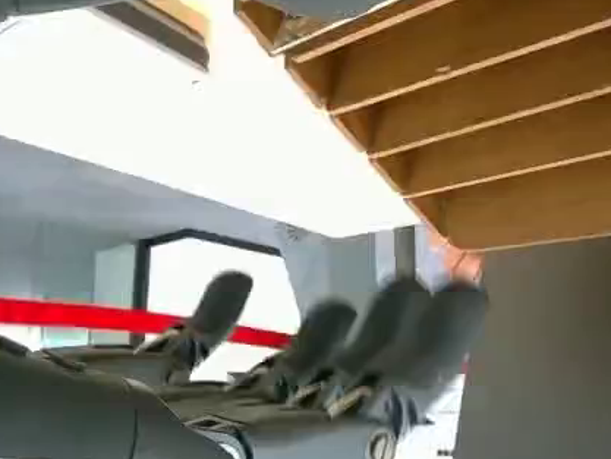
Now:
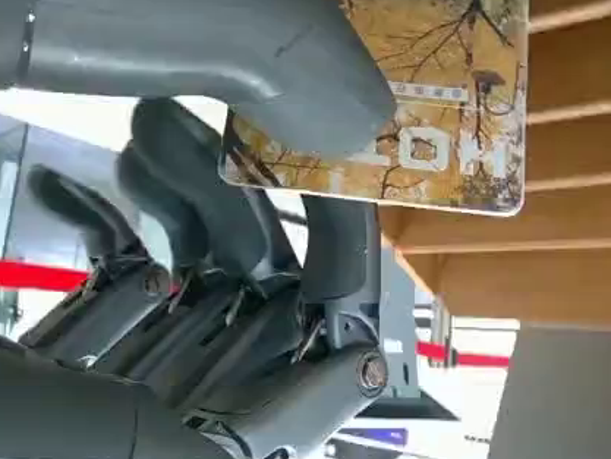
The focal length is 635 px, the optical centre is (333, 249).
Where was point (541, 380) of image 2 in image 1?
[516, 299]
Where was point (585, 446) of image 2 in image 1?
[561, 347]
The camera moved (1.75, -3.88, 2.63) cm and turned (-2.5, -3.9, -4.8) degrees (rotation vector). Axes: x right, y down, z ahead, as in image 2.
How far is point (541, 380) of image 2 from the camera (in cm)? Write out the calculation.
Match in image 1: (516, 299)
Lens distortion: small
Corrected for the turn = (516, 299) rotated by (2.5, 3.9, 4.8) degrees = (559, 289)
Disparity in y = 289 - 380 = -91 px
Pixels from centre = 289 - 249 = 40 px
Depth = (focal length × move down - pixels from centre × move ahead) / disparity = (635 × (-3.88) - 40 × 2.63) / (-91) = (-2463.8 - 105.2) / (-91) = -2569 / (-91) = 28.2 cm
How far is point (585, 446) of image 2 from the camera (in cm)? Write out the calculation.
Match in image 1: (561, 347)
Lens distortion: small
Corrected for the turn = (561, 347) rotated by (2.5, 3.9, 4.8) degrees = (601, 342)
Disparity in y = 342 - 446 = -104 px
Pixels from centre = 342 - 249 = 93 px
Depth = (focal length × move down - pixels from centre × move ahead) / disparity = (635 × (-3.88) - 93 × 2.63) / (-104) = (-2463.8 - 244.59) / (-104) = -2708.39 / (-104) = 26.0 cm
